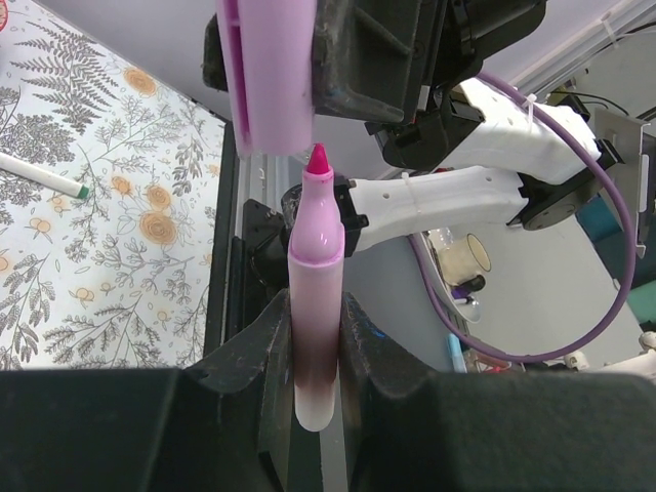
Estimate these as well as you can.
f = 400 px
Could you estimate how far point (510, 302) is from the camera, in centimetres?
220.9

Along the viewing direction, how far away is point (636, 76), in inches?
94.2

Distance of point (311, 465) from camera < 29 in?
Yes

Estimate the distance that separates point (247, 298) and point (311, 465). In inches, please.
7.2

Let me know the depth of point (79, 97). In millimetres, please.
423

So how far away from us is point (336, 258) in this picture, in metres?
0.101

